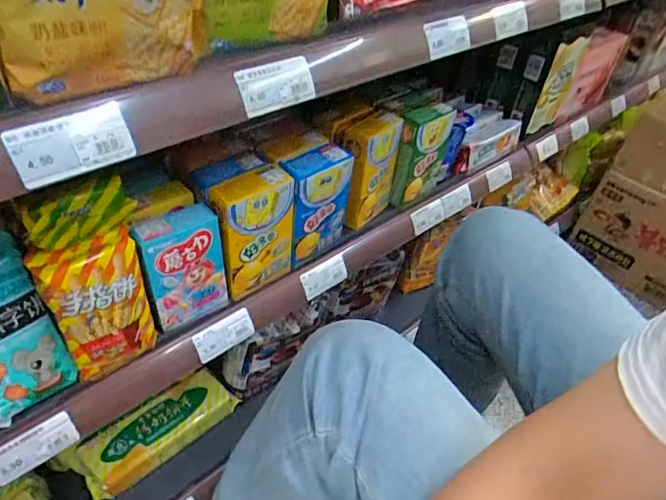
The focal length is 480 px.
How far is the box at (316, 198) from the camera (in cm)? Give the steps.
Endpoints: (310, 149), (324, 252)
Physical size ≈ 13.6 cm
Size in the image = √((324 − 310)² + (252 − 149)²) = 104 px
Depth = focal length × physical size ÷ size in the image = 480 × 13.6 ÷ 104 = 62.8 cm
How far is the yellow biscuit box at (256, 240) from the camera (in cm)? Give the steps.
Endpoints: (252, 170), (252, 293)
Physical size ≈ 14.9 cm
Size in the image = 293 − 170 = 123 px
Depth = focal length × physical size ÷ size in the image = 480 × 14.9 ÷ 123 = 58.1 cm
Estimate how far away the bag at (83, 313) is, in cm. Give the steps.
Endpoints: (37, 250), (99, 379)
Physical size ≈ 14.3 cm
Size in the image = √((99 − 37)² + (379 − 250)²) = 143 px
Depth = focal length × physical size ÷ size in the image = 480 × 14.3 ÷ 143 = 48.0 cm
